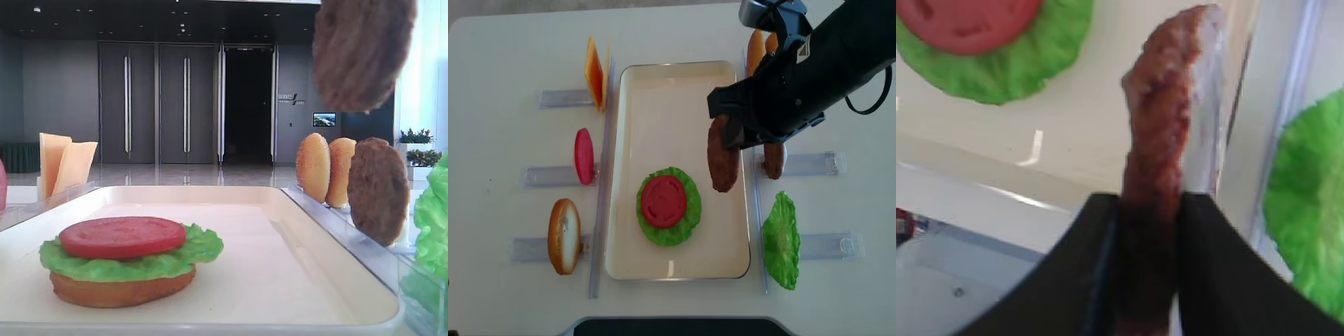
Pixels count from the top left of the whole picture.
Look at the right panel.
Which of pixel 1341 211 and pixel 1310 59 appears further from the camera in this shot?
pixel 1310 59

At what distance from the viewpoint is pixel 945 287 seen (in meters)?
0.644

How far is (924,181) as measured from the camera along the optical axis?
0.351 m

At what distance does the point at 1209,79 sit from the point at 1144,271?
43 mm

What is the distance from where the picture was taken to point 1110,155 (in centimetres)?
31.9

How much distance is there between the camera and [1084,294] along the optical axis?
0.267ft

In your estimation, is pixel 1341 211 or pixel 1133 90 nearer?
pixel 1133 90

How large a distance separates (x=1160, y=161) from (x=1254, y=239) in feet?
0.696

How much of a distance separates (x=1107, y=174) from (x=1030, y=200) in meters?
0.044

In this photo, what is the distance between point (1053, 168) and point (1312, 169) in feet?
0.466

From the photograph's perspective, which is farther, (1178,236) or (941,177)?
(941,177)

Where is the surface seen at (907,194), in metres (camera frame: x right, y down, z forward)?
(-0.128, 0.016, 0.358)

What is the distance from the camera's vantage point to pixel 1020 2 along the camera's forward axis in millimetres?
286

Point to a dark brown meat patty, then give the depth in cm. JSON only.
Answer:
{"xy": [1165, 135], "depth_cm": 10.6}

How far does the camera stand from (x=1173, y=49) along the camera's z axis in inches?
4.51

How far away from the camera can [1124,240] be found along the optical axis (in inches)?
4.54

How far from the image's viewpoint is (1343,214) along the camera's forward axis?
231 millimetres

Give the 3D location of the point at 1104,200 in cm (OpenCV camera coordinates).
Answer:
(-0.3, 0.6, 11.6)
